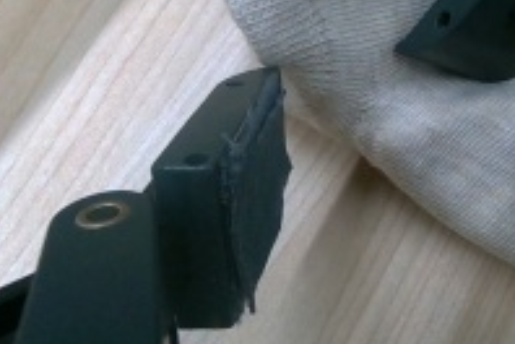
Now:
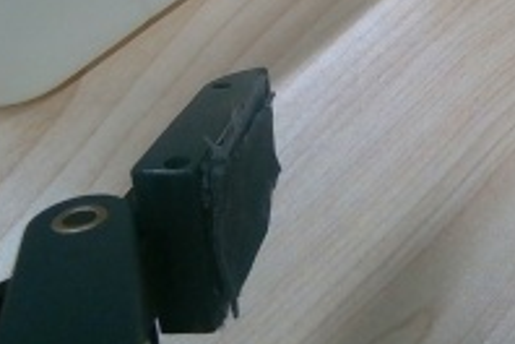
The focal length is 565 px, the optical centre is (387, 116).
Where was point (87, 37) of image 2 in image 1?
out of view
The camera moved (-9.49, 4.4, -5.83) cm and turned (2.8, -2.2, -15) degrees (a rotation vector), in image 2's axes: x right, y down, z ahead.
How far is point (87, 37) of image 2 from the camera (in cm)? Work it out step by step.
In image 1: out of view, so can't triangulate
Depth by eye ≈ 15.3 cm
